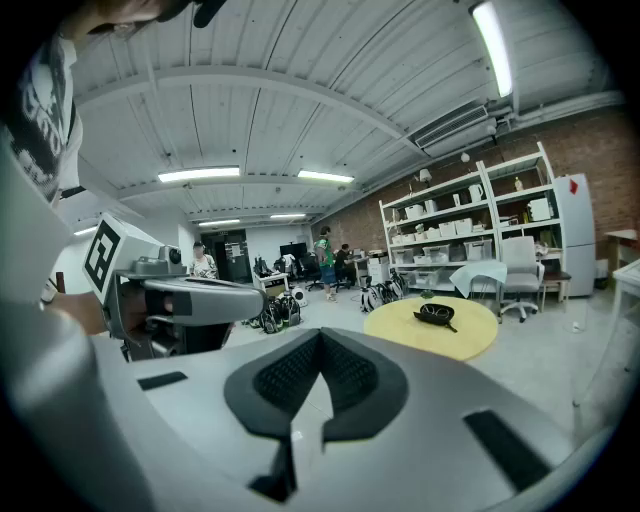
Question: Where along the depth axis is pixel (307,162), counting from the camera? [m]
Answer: 2.64 m

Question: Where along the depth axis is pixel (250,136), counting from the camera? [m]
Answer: 1.69 m

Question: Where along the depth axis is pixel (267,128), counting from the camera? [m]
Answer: 1.62 m

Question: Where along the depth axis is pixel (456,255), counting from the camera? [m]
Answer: 1.92 m

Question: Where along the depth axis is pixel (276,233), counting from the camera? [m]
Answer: 5.25 m

